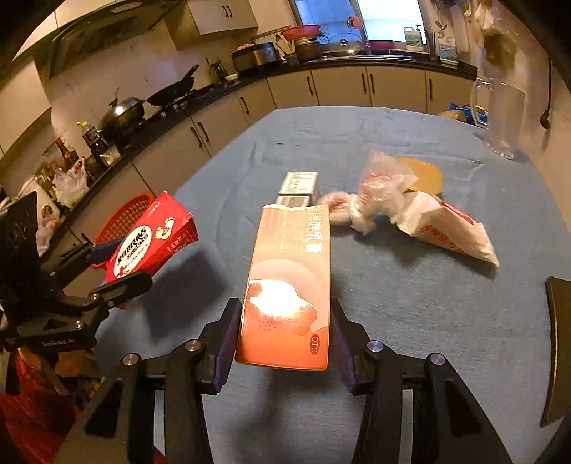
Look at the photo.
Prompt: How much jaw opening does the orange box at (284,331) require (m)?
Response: ~0.045 metres

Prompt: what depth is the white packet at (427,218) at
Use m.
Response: ~0.150 metres

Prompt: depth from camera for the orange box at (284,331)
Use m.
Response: ~0.105 metres

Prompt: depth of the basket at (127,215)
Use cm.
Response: ~45.4 centimetres

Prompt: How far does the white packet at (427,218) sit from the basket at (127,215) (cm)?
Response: ~59.7 centimetres

